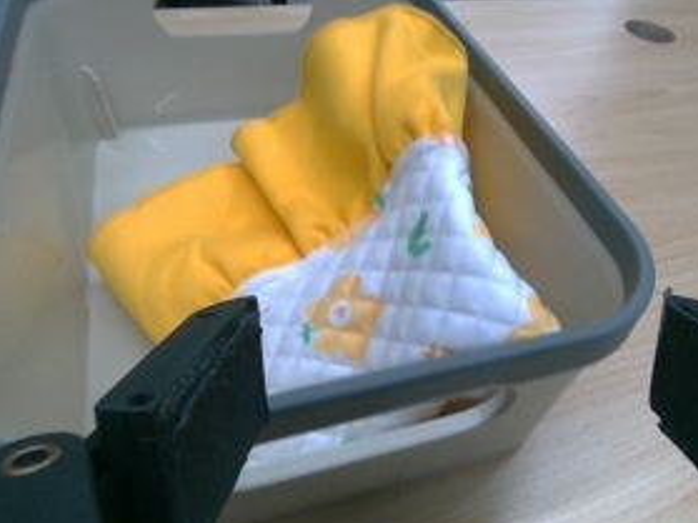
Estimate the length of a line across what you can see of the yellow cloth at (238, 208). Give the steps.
True span ≈ 17.1 cm
Opposite edges: (123, 304), (448, 34)
Span in pixels = √((448 − 123)² + (304 − 34)²) = 423 px
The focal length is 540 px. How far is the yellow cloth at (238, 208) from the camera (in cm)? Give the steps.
Depth = focal length × true span / span in pixels = 540 × 17.1 / 423 = 21.8 cm
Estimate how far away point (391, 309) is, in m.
0.177
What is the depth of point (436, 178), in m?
0.178
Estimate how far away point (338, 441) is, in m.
0.163
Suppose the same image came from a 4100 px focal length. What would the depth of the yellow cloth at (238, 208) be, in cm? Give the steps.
Depth = focal length × true span / span in pixels = 4100 × 17.1 / 423 = 165.7 cm
